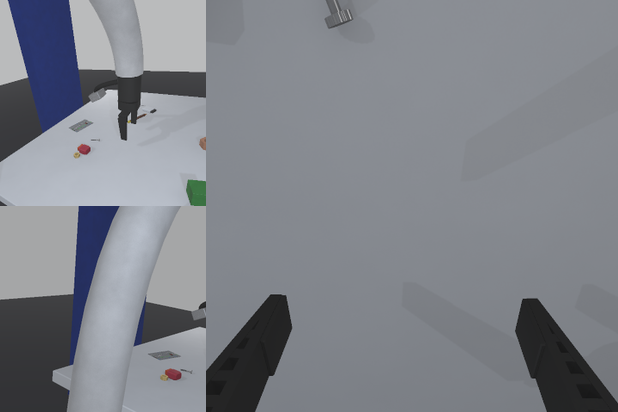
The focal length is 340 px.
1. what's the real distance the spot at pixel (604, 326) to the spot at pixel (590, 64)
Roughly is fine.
15 cm
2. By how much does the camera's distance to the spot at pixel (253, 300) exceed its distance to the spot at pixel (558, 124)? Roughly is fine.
3 cm
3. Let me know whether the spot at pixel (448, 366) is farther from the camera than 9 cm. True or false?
true
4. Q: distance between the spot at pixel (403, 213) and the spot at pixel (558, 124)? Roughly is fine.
8 cm
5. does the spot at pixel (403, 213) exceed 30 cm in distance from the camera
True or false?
false
